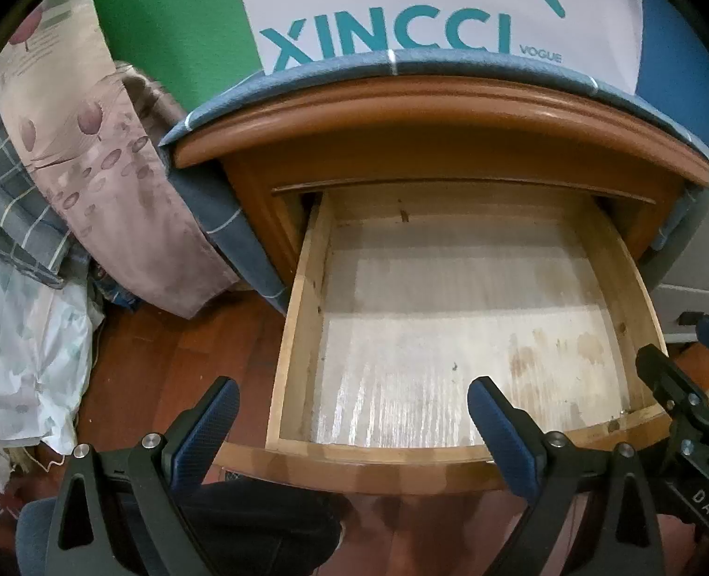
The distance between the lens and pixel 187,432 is 6.9 cm.
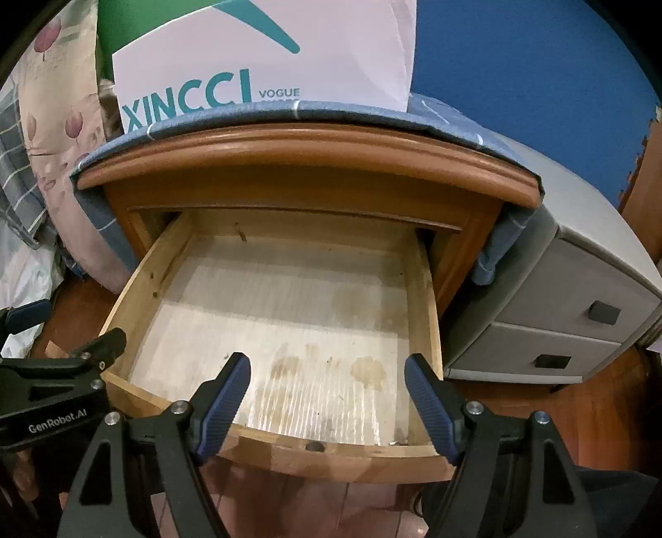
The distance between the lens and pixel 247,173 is 20.0 cm.
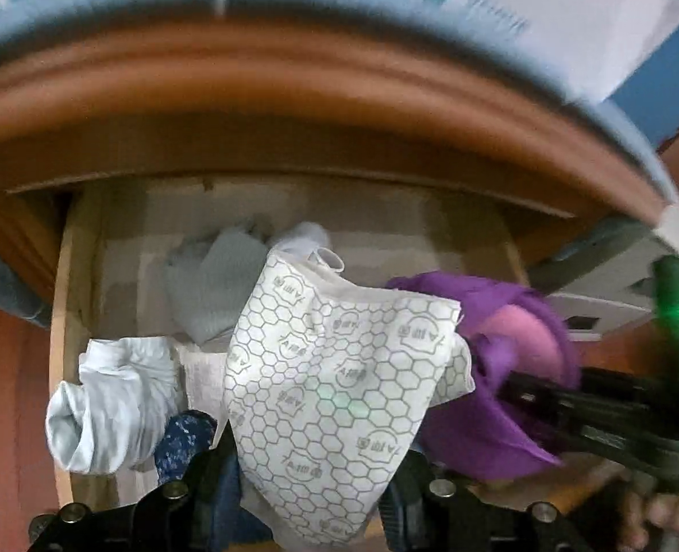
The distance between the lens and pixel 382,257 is 37.7 cm.
